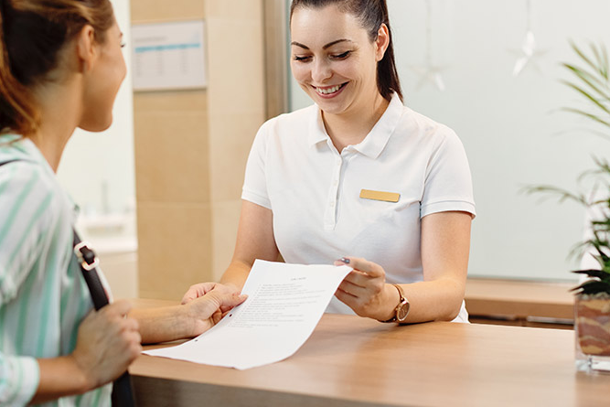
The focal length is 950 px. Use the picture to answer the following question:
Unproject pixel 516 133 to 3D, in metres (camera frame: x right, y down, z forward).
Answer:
(0.84, -0.28, 3.76)

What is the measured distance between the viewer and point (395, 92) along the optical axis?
93.6 inches

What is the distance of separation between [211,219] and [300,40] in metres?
1.83

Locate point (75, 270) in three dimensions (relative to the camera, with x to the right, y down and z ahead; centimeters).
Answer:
(-35, 10, 146)

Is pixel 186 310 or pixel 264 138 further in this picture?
pixel 264 138

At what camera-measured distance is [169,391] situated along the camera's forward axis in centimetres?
157

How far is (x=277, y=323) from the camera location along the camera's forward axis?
180 centimetres

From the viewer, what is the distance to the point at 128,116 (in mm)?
5970

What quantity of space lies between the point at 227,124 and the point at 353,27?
187 centimetres

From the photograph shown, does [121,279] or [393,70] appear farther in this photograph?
[121,279]

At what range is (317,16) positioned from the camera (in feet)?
7.22

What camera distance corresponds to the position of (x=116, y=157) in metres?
5.94

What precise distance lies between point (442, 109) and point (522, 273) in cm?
74

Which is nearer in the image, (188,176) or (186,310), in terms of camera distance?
(186,310)

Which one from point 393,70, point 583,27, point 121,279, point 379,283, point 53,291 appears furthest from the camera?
point 121,279

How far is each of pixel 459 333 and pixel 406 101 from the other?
2.22 meters

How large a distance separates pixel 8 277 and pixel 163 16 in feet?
9.43

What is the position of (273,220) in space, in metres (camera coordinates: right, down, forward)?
(-0.08, 0.04, 2.36)

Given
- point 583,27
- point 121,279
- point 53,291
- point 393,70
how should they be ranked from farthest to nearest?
point 121,279
point 583,27
point 393,70
point 53,291

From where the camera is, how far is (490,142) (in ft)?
12.5

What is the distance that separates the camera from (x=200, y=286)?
79.5 inches

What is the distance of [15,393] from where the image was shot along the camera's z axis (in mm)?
1324

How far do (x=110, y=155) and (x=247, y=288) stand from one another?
412 centimetres
